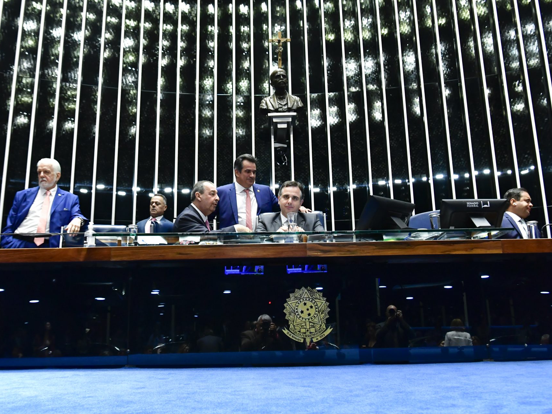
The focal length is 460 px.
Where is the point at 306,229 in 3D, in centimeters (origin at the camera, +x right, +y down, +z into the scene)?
(19, 14, 291)

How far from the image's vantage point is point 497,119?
6.08 meters

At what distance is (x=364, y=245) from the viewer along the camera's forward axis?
219 cm

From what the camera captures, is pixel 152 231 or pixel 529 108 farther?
pixel 529 108

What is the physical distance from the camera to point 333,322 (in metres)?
2.29

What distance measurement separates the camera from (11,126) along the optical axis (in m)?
5.75

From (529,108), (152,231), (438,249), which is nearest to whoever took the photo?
(438,249)

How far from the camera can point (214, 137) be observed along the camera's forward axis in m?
6.45

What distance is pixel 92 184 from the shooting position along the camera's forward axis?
5.98m

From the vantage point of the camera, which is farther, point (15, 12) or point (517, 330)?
point (15, 12)

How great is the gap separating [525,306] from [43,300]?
2.48 metres

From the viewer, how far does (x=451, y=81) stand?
6.36 metres

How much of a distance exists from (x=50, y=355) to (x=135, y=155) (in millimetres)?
4239

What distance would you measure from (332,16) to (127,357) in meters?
6.06

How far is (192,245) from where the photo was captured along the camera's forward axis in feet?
7.17

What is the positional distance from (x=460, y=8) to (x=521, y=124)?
1.91m

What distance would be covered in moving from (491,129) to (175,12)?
4743 mm

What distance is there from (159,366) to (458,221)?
1678 mm

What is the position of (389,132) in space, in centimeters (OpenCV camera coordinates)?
(156, -103, 635)

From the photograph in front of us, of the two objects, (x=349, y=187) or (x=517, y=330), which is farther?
(x=349, y=187)

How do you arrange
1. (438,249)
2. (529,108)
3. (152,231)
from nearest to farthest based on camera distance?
(438,249)
(152,231)
(529,108)

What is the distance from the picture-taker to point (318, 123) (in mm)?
6532

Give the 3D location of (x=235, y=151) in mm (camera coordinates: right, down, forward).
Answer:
(-562, -776, 6420)
